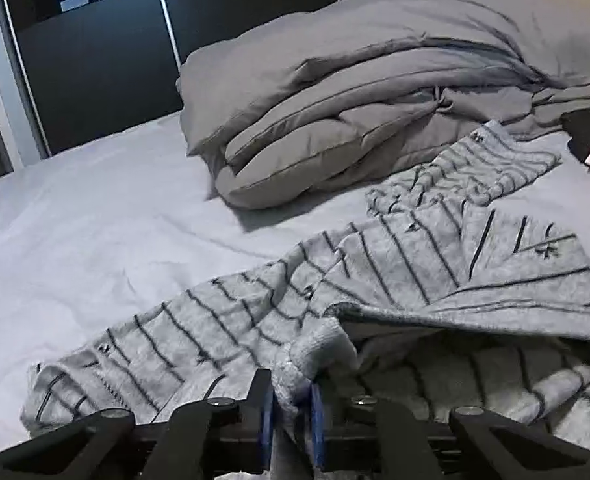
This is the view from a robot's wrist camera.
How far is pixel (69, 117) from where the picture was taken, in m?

About 2.252 m

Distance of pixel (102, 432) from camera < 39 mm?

No

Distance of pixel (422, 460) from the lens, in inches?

About 3.0 in

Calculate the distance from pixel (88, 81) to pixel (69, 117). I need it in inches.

About 8.2 in

